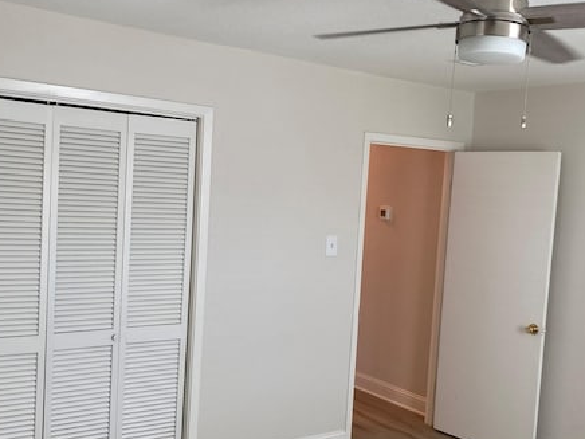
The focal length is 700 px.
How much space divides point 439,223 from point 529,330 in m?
1.15

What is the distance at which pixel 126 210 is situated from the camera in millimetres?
3562

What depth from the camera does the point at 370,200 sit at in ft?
19.0

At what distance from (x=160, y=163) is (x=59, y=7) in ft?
2.82

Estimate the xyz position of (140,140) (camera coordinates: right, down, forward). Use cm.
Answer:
(-76, -39, 359)

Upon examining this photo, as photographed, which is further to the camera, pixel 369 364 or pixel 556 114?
pixel 369 364

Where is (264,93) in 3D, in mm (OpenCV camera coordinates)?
(-149, -693, 3947)

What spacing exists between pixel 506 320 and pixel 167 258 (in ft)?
7.13

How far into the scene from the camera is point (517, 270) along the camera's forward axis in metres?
4.36

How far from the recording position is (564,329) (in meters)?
4.24

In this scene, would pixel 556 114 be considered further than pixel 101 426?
Yes

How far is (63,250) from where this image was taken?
340 centimetres

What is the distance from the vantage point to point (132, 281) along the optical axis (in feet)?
11.9

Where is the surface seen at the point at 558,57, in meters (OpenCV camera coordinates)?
(1.08, -0.66, 2.85)

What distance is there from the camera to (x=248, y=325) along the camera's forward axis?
3.95m

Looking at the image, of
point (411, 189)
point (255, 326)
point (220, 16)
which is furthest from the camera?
point (411, 189)

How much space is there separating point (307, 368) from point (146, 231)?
4.31 ft

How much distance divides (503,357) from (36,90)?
3099mm

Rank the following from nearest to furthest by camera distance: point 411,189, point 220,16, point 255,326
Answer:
point 220,16, point 255,326, point 411,189

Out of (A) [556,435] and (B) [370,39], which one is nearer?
(B) [370,39]

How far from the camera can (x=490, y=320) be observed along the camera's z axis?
450 cm

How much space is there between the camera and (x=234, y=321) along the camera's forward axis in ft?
12.8

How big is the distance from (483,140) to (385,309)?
5.21ft
